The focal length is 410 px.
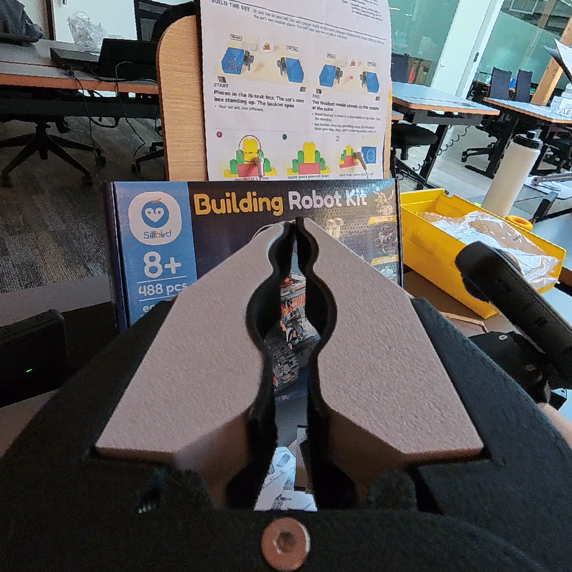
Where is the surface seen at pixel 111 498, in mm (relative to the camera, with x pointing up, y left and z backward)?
(-30, 25, -61)

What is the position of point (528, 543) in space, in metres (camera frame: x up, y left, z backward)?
(-0.034, -0.032, -0.055)

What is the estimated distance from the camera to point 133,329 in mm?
90

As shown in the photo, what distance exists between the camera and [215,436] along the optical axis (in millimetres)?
69

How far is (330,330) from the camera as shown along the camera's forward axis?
9.6cm

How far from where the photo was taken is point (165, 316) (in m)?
0.093

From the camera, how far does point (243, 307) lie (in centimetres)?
9.5

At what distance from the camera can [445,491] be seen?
60 mm

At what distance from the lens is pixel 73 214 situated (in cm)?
206.2

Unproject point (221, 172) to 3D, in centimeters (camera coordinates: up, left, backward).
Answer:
(12.5, 7.0, -43.6)

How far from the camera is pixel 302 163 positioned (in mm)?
498

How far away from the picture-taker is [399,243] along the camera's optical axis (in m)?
0.484
